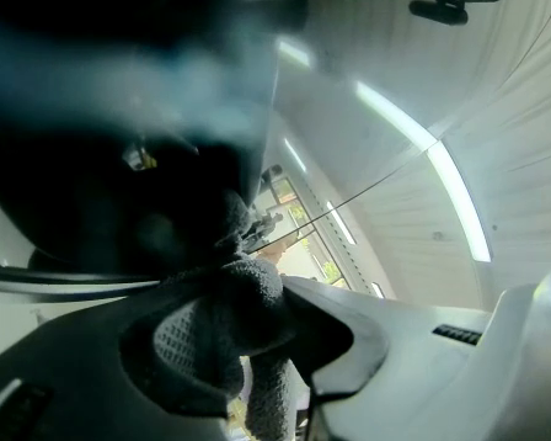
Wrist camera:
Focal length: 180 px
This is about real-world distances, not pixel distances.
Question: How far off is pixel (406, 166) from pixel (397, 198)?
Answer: about 68 centimeters

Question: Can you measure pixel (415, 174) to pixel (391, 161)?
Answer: about 36 centimeters

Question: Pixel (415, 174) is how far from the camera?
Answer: about 218 centimeters

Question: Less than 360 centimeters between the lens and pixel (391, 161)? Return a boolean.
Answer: true

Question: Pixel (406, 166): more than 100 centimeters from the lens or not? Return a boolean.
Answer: true

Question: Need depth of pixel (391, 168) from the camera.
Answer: about 245 centimeters

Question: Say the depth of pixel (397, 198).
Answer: about 277 centimeters

